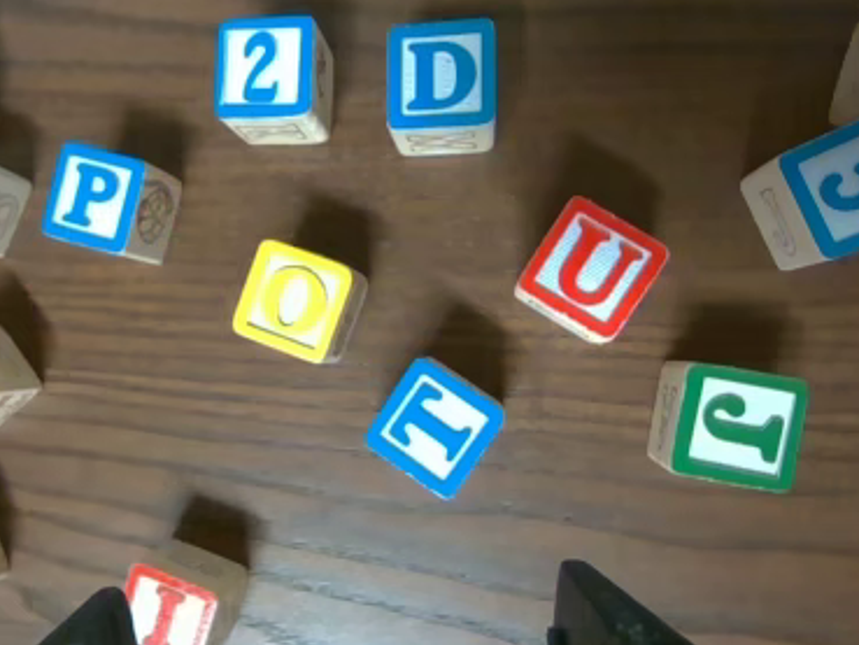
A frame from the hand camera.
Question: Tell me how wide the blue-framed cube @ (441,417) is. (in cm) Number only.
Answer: 3.1

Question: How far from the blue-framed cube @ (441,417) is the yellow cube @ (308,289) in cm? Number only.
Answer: 5.3

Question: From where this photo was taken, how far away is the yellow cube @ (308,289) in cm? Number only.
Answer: 22.1

